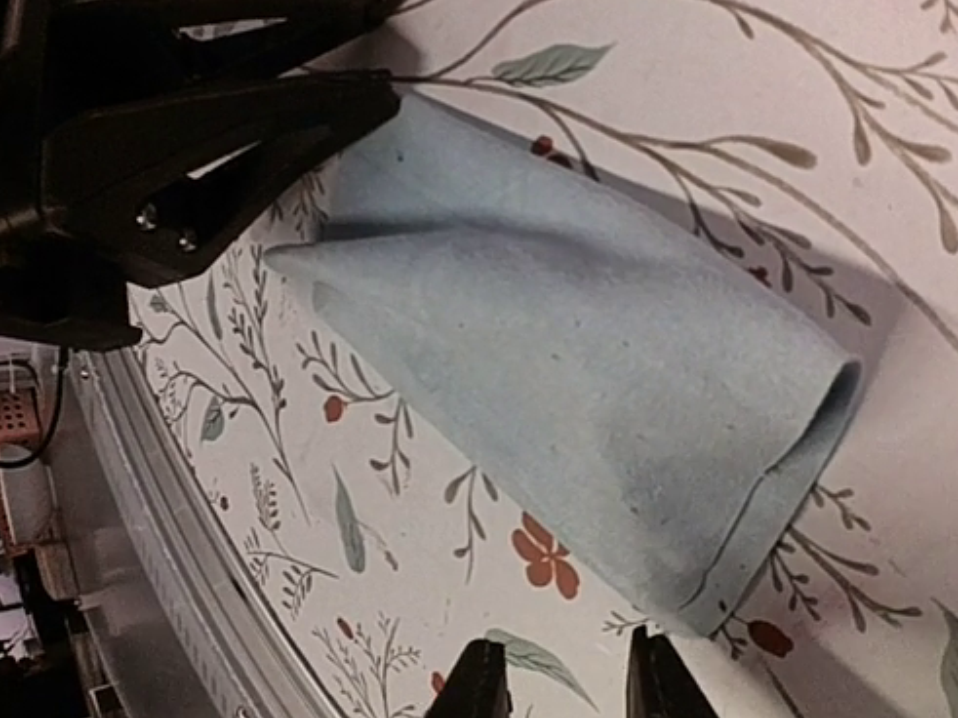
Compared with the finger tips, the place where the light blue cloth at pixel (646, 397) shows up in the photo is higher.
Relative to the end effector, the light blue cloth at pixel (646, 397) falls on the right.
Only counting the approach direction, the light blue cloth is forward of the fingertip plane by 1 in.
